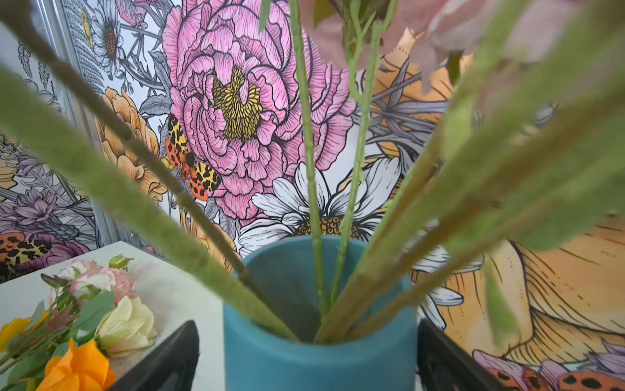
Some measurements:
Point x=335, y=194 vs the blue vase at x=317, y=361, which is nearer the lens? The blue vase at x=317, y=361, it seems.
